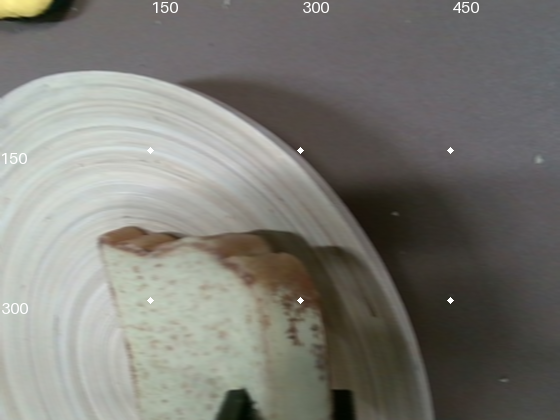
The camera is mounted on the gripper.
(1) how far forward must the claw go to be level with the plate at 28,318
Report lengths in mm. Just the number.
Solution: 104
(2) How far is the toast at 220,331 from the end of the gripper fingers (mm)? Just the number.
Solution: 39
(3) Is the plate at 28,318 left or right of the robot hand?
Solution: left
